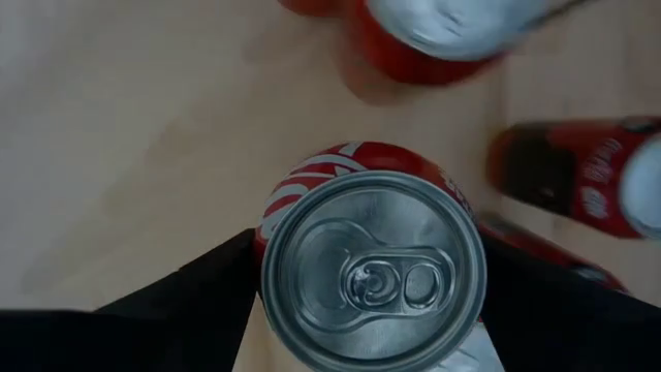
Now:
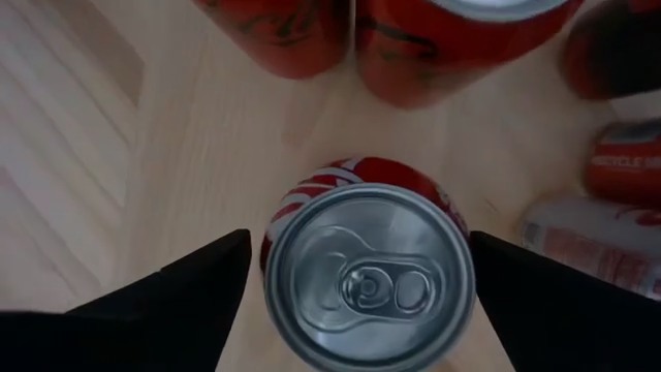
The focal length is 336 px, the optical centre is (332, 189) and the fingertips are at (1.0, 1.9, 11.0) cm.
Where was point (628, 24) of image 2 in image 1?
[535, 145]
